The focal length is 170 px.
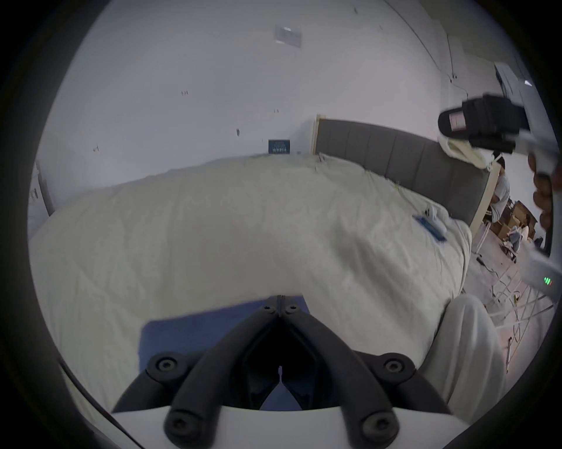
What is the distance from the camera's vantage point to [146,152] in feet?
2.376

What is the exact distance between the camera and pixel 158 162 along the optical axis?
0.798 m

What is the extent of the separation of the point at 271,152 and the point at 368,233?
3.228 feet

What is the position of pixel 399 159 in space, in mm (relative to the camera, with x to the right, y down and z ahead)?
(566, -316, 626)

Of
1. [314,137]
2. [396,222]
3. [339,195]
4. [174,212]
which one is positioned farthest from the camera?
[314,137]

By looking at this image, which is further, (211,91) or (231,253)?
(211,91)

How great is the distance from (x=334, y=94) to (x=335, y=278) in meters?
1.488

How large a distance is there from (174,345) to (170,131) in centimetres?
106.9

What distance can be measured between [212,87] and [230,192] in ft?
2.588

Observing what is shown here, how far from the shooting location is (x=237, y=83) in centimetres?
77.0

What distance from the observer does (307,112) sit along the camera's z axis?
108.6 centimetres

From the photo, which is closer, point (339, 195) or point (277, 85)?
point (339, 195)

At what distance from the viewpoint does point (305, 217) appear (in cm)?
42.9

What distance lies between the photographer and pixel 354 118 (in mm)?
1295

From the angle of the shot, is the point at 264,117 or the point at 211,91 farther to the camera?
the point at 264,117

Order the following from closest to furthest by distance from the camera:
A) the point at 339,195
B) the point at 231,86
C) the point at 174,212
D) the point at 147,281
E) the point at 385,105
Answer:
the point at 147,281, the point at 174,212, the point at 339,195, the point at 231,86, the point at 385,105

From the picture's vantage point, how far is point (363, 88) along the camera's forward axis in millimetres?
1138

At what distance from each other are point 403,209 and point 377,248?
308 millimetres

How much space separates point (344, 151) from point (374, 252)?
0.816 meters

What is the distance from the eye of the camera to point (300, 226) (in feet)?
1.296

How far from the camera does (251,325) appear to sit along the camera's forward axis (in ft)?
0.241

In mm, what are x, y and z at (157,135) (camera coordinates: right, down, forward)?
(-738, -534, 712)

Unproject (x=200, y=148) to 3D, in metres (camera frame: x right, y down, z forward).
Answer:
(-0.507, -0.482, 0.896)
